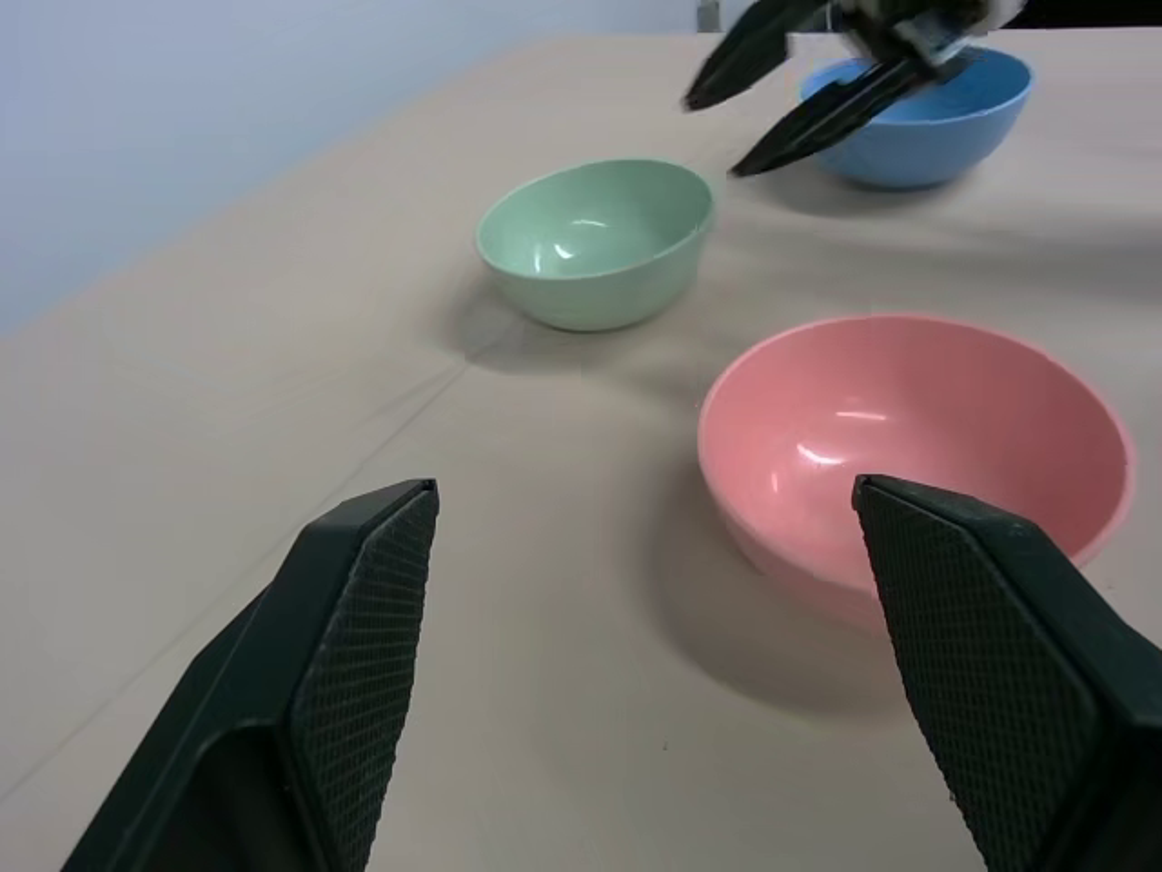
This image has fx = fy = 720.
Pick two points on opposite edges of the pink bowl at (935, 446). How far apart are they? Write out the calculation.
Physical size: about 12.6 cm
Endpoints: (720, 512), (1097, 398)
Size in pixels = sqrt((1097 - 720)^2 + (512 - 398)^2) = 394 px
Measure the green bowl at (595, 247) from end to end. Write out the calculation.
Physical size: about 11.7 cm
Endpoints: (498, 280), (711, 209)
Size in pixels = sqrt((711 - 498)^2 + (280 - 209)^2) = 225 px
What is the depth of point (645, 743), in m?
0.215
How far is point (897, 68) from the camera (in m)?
0.279
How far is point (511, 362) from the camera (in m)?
0.365
